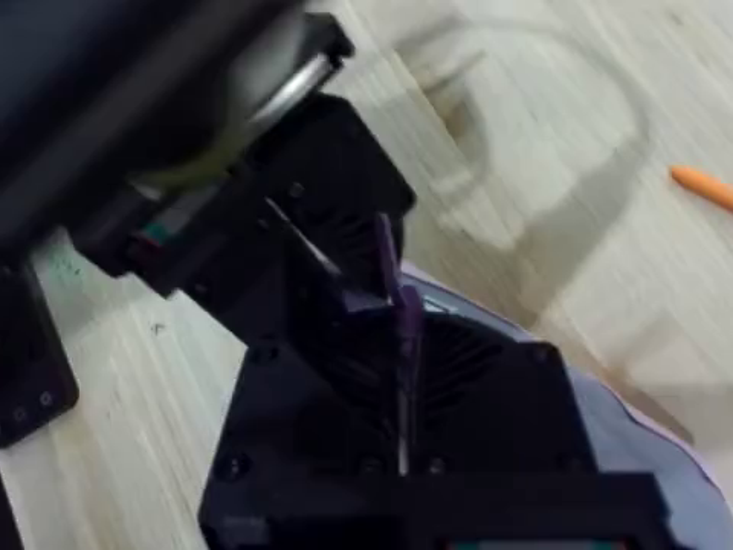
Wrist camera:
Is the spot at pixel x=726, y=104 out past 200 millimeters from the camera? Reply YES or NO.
YES
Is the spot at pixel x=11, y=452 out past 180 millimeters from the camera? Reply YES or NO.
YES
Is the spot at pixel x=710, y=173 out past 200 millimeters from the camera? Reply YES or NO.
YES
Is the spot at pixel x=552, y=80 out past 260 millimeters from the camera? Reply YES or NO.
YES
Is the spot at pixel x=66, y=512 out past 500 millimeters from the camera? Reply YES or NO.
NO
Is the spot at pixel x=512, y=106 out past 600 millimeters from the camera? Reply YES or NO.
NO
